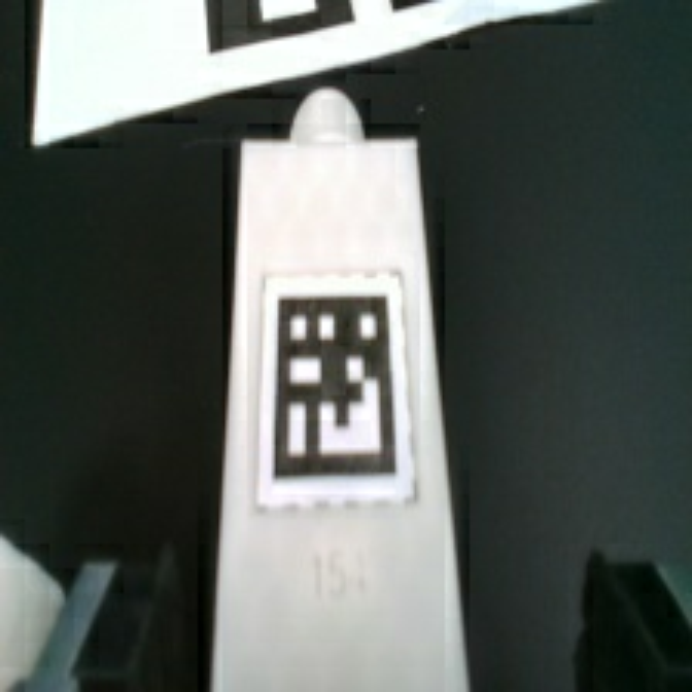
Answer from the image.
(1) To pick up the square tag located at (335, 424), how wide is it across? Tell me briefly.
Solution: Looks like 24 millimeters.
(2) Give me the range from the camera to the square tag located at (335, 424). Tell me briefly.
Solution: It's 78 millimeters away.
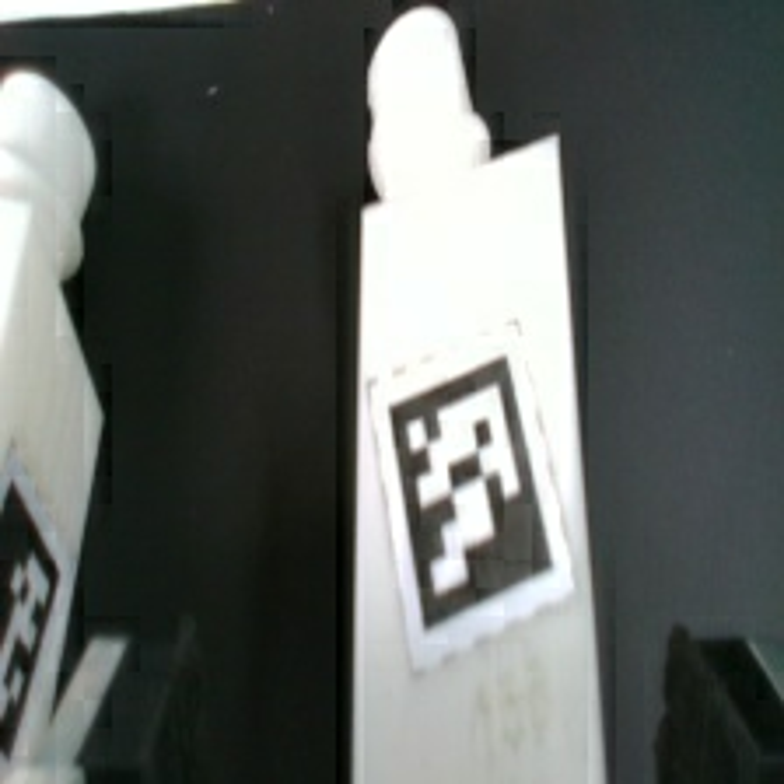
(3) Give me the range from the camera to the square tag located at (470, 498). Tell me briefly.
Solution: It's 82 millimeters away.
